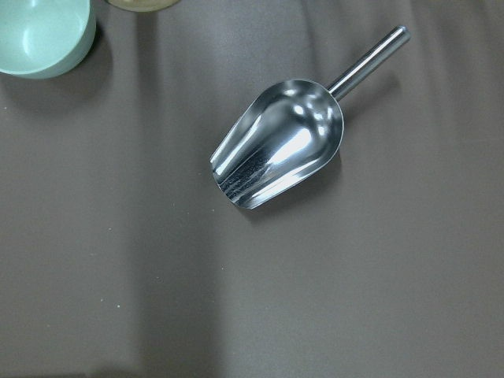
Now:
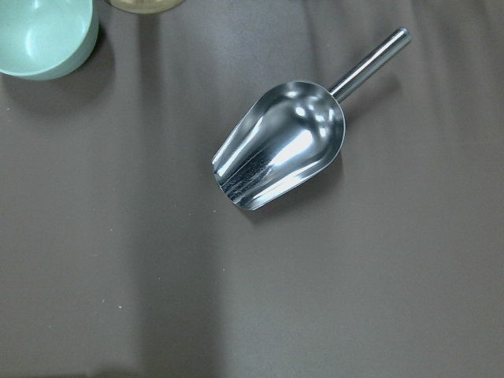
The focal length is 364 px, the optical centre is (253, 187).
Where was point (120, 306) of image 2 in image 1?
[118, 305]
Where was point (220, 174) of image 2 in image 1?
[219, 173]
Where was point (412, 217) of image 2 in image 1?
[411, 216]
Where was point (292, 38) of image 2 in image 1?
[291, 36]
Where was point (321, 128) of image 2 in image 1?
[320, 127]
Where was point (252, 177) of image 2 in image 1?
[250, 176]
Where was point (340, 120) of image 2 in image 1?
[339, 118]
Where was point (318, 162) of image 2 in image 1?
[317, 161]
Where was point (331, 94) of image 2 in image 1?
[329, 92]
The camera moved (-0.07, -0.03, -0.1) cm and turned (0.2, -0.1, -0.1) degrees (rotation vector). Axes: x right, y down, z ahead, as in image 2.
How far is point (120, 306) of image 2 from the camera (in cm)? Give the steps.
In image 1: (118, 305)
Lens distortion: small
Corrected for the turn = (118, 305) rotated by (-0.2, 0.1, 0.1) degrees = (118, 306)
Shift in x = 118 - 120 = -2 px, too small to triangulate
Estimated depth ≈ 38.8 cm
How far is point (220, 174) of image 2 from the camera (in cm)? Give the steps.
In image 1: (219, 173)
Lens distortion: small
Corrected for the turn = (219, 173) rotated by (-0.2, 0.1, 0.1) degrees = (220, 174)
Shift in x = 220 - 220 = 0 px, too small to triangulate
Estimated depth ≈ 38.1 cm
